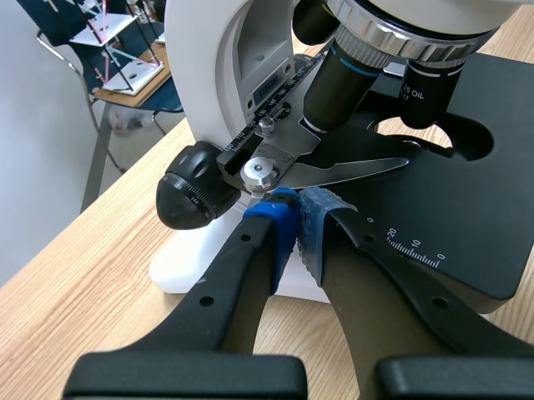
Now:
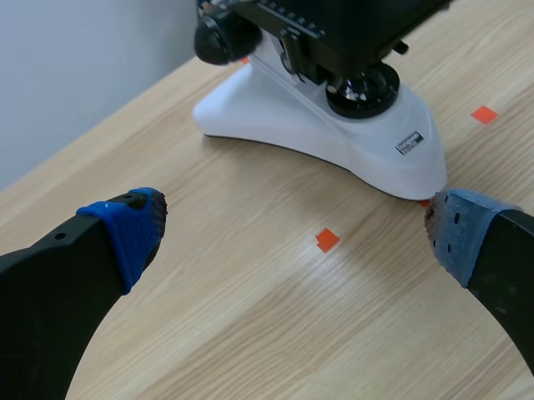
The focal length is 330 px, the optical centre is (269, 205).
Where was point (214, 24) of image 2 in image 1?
[185, 185]
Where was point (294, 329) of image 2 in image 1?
out of view
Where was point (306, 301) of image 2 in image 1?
out of view
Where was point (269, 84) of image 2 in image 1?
hidden
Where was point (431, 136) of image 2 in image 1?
hidden
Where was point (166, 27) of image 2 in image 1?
[52, 115]
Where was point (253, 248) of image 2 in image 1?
out of view
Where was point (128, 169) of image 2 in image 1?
[59, 362]
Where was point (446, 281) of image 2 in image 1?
out of view
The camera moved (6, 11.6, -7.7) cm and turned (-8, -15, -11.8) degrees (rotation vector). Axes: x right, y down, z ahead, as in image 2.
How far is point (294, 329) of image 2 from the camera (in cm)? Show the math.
Match in image 1: out of view, so can't triangulate
Depth by eye ~ 28.7 cm
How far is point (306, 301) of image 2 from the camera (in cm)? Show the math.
Match in image 1: out of view, so can't triangulate
Depth by eye ~ 29.6 cm
